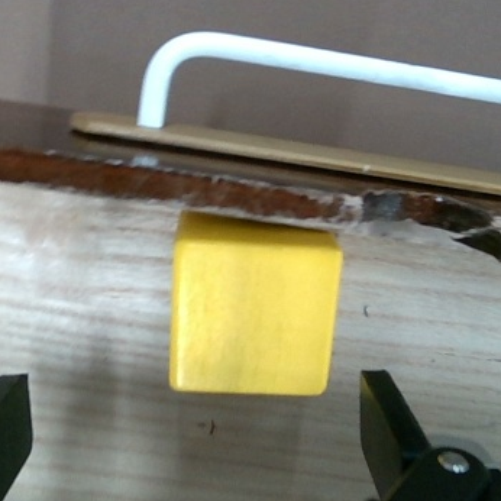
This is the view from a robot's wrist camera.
Q: If the yellow block at [255, 303] were stacked directly on top of the white loop handle at [404, 77], which way would the yellow block at [255, 303] have to shift sideways in the image: right or left?
A: right
Q: In a mirror-image copy of the picture, is the white loop handle at [404, 77] farther left than the yellow block at [255, 303]?
A: yes
